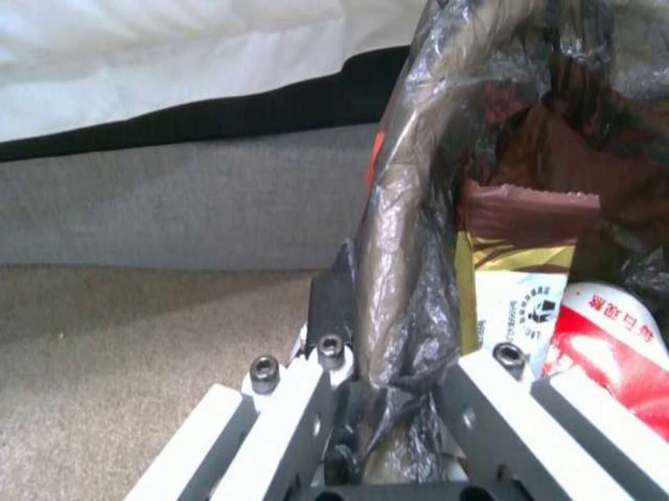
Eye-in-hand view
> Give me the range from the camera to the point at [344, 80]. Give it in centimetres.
About 38.3 cm.
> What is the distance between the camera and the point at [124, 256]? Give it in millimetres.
About 484 mm.
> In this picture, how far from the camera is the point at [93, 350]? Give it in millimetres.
About 433 mm.
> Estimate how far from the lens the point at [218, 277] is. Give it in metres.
About 0.518 m.
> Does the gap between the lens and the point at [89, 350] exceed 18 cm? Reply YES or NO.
YES.
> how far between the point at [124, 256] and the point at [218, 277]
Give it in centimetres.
About 13.1 cm.
